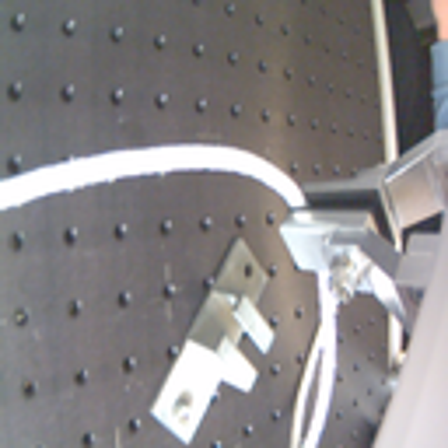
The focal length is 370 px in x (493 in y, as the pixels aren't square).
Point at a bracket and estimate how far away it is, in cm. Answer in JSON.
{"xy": [218, 341], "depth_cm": 18.5}
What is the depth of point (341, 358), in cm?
29.3
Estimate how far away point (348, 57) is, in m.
0.31
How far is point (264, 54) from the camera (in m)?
0.24
